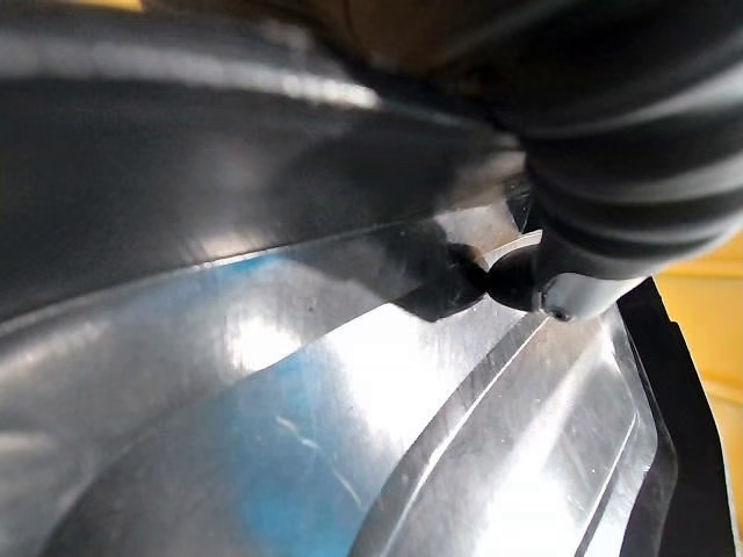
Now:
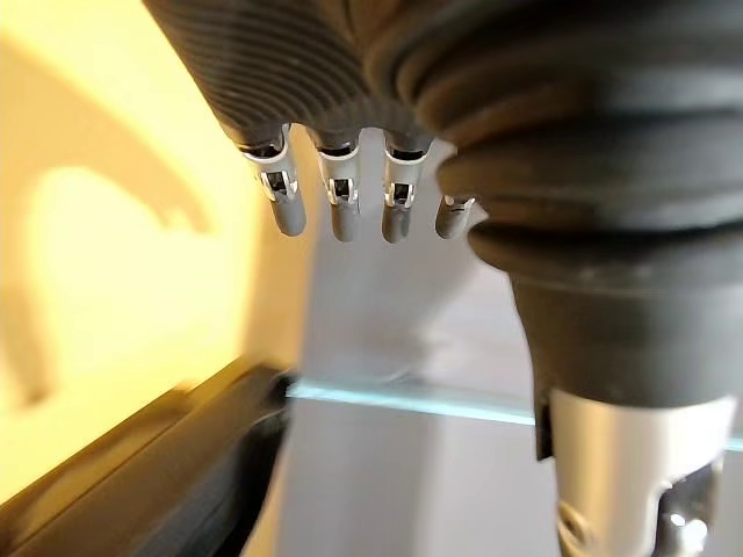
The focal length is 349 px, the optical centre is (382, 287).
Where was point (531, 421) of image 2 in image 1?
[389, 378]
